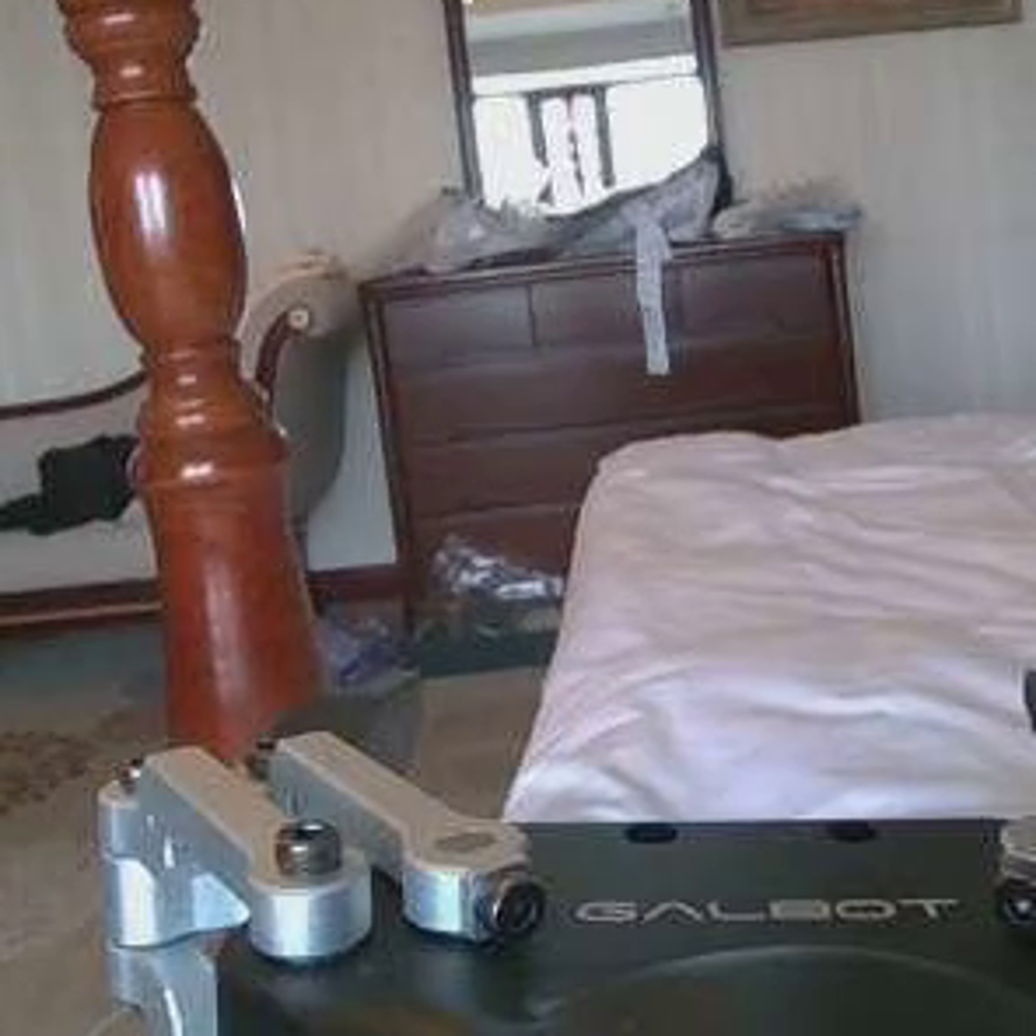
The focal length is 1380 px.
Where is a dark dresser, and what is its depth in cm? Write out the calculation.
Location: (509, 369)
Endpoints: (383, 442), (850, 374)
Size in the image = √((850 − 383)² + (442 − 374)²) = 472 px
Physical size ≈ 115.2 cm
Distance from the camera = focal length × physical size ÷ size in the image = 1380 × 115.2 ÷ 472 = 336.8 cm
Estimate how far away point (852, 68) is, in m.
3.776
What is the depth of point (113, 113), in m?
0.745
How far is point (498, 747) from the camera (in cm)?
261.2
